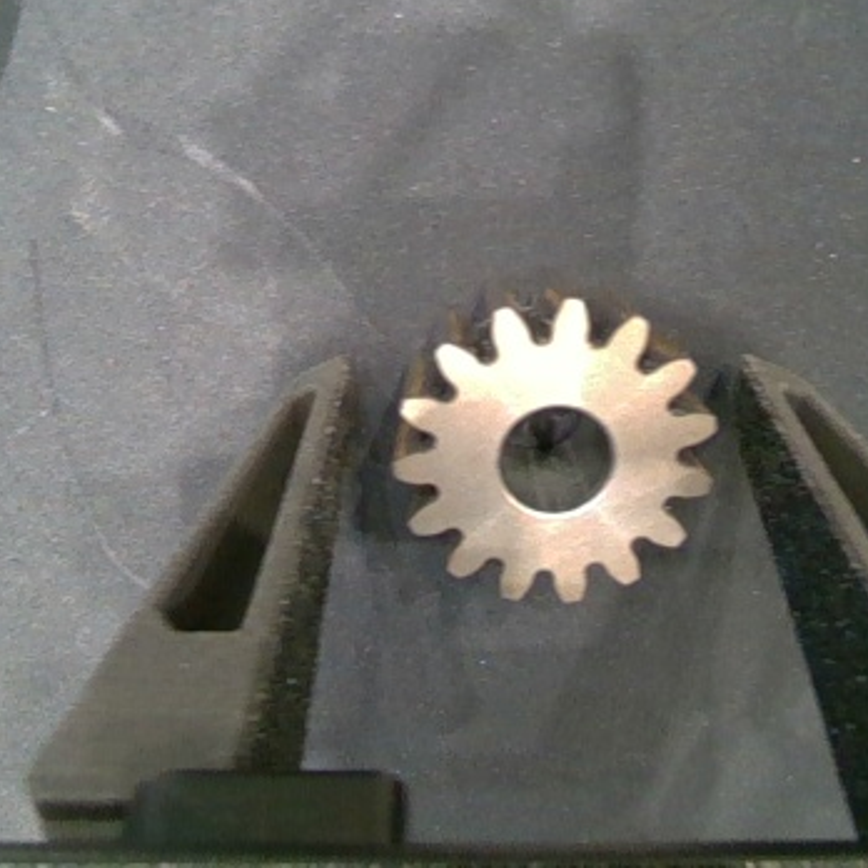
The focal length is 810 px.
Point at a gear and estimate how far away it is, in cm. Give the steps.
Pixel: (564, 372)
Edge pixels: (539, 570), (572, 300)
Apparent size = √((572 − 539)² + (570 − 300)²) = 272 px
Physical size ≈ 3.5 cm
Distance from the camera = focal length × physical size / apparent size = 810 × 3.5 / 272 = 10.4 cm
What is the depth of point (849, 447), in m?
0.10
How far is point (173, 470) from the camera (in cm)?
13.1
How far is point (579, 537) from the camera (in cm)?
10.4
